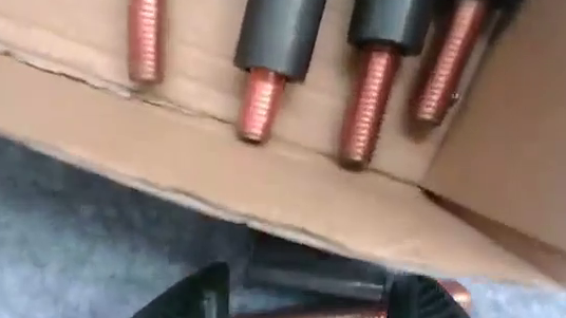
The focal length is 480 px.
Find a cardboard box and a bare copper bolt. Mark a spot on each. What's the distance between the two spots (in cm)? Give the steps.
Cardboard box: at (525, 169), depth ≈ 8.9 cm
Bare copper bolt: at (265, 90), depth ≈ 10.9 cm
Offset in the image plane ≈ 5.2 cm
Depth offset = 10.9 - 8.9 = 2.0 cm
Total distance = √(offset in the image plane² + depth offset²) = √(5.2² + 2.0²) = 5.6 cm
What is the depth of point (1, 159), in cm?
13.5
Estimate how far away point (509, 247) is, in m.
0.090
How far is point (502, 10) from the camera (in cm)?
11.3
